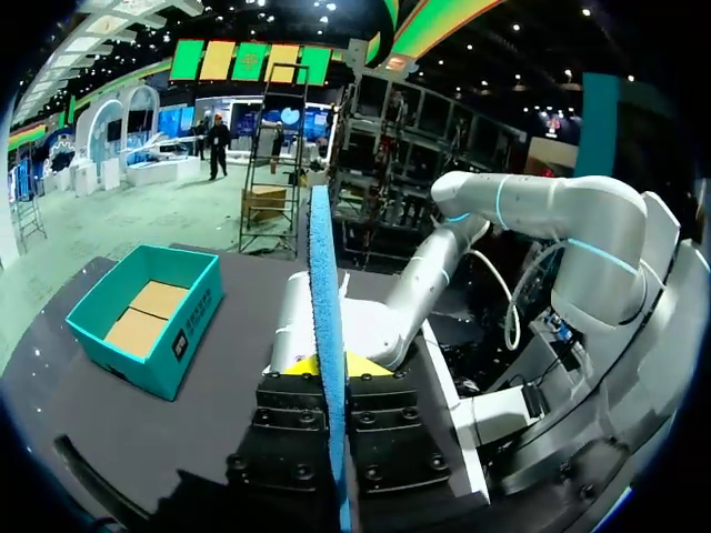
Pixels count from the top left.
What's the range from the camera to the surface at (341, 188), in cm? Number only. 220.1
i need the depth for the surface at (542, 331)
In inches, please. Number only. 31.7
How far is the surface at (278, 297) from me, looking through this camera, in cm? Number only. 69.2
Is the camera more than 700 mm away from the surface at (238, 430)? No.
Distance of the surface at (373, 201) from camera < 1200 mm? No.
